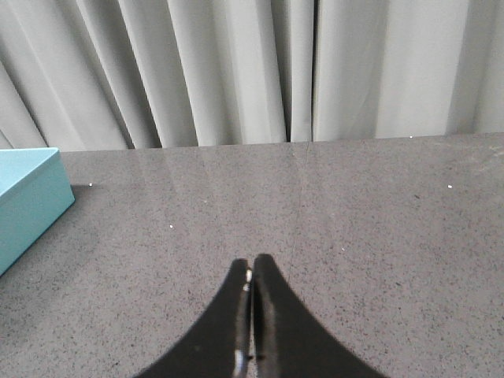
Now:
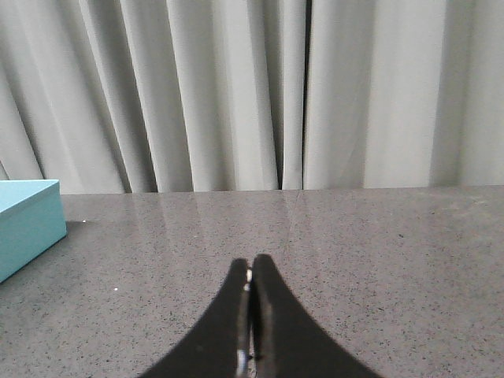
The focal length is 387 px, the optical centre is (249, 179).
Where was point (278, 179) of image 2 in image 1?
[286, 130]
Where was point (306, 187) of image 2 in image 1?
[316, 138]
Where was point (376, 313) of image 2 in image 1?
[394, 288]
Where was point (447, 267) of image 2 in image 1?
[465, 234]
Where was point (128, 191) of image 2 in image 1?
[131, 147]
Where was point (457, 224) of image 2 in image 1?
[476, 182]
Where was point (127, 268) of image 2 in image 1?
[140, 240]
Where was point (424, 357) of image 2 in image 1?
[442, 339]
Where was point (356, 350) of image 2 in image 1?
[375, 331]
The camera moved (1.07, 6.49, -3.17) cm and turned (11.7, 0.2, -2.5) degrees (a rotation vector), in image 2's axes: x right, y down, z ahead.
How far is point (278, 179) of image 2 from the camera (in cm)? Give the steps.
Same point in image 1: (286, 130)
Lens distortion: small
With the camera's turn undone = (286, 130) rotated by (-11.7, -0.2, 2.5) degrees = (285, 211)
Disparity in y = 211 - 179 = 32 px
Pixels from centre = 211 - 179 = 32 px
Depth = (focal length * move down - pixels from centre * move ahead) / disparity = (387 * 6.49 - 32 * (-3.17)) / 32 = (2511.63 - (-101.44)) / 32 = 2613.07 / 32 = 81.7 cm
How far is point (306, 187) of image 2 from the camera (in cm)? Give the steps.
Same point in image 1: (316, 138)
Lens distortion: small
With the camera's turn undone = (316, 138) rotated by (-11.7, -0.2, 2.5) degrees = (315, 220)
Disparity in y = 220 - 187 = 33 px
Pixels from centre = 220 - 179 = 41 px
Depth = (focal length * move down - pixels from centre * move ahead) / disparity = (387 * 6.49 - 41 * (-3.17)) / 33 = (2511.63 - (-129.97)) / 33 = 2641.6 / 33 = 80.0 cm
